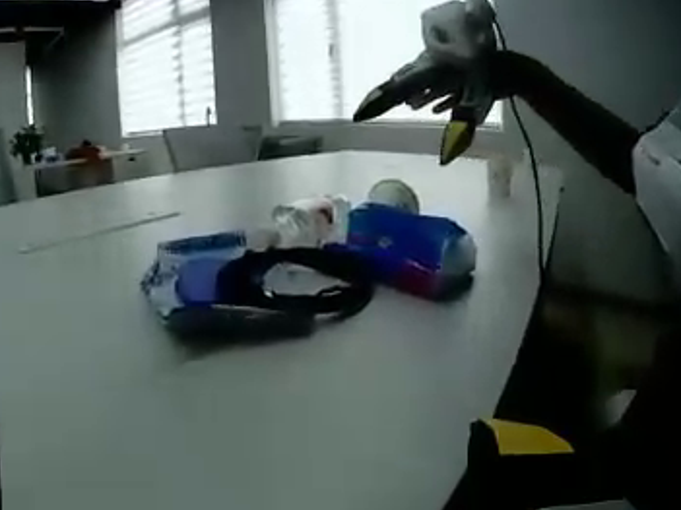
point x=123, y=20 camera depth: 381.9 centimetres.
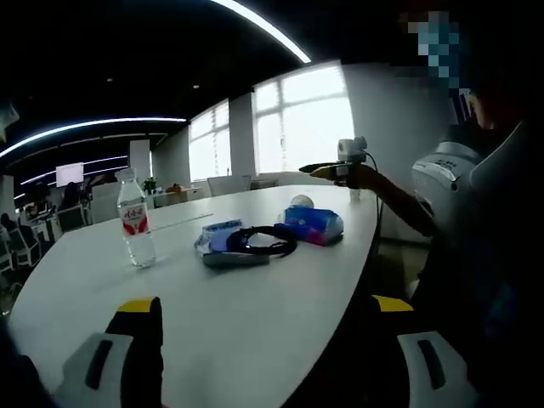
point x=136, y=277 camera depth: 22.0 centimetres.
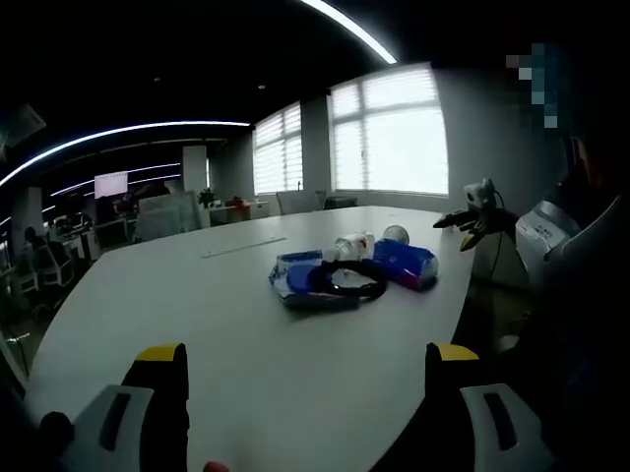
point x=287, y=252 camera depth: 55.5 centimetres.
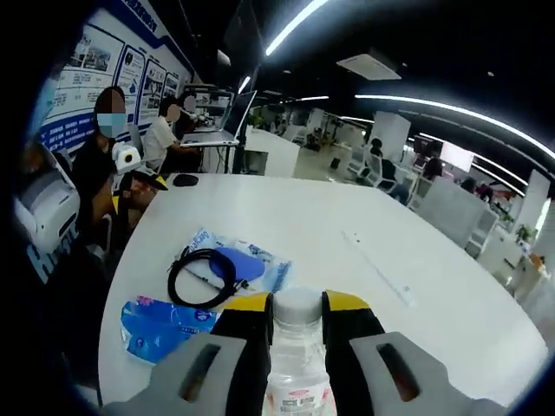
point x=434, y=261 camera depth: 47.8 centimetres.
